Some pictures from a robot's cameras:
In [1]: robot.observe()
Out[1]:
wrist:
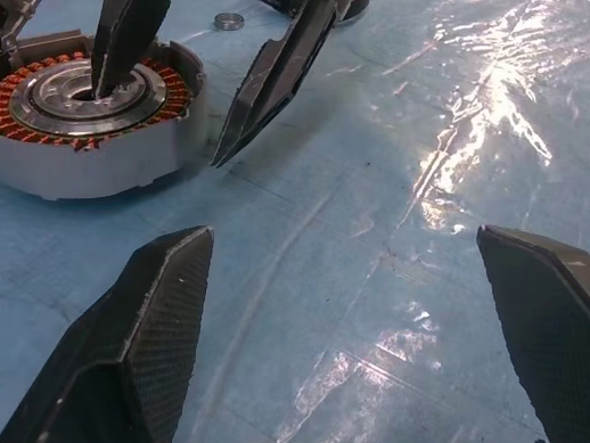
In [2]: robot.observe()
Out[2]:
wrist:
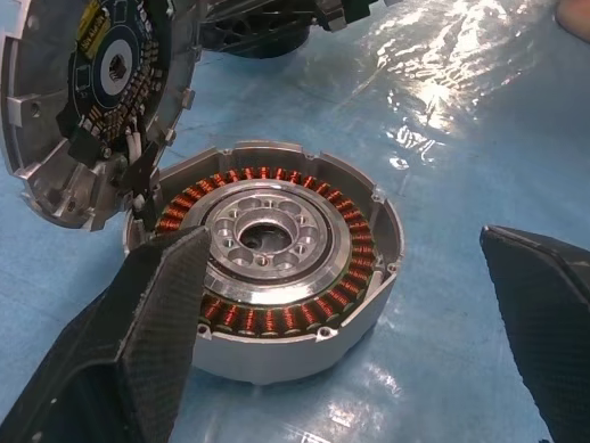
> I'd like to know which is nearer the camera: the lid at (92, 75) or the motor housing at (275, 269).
the lid
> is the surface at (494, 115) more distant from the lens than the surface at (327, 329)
yep
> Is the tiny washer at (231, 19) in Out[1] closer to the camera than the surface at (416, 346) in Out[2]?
nope
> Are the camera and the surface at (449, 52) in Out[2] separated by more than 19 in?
nope
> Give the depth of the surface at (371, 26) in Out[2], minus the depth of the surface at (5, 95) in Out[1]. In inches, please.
7.1 in
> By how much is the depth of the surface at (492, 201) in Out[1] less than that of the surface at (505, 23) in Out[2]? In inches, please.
7.7 in
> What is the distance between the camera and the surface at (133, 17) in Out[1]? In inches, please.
6.7 in
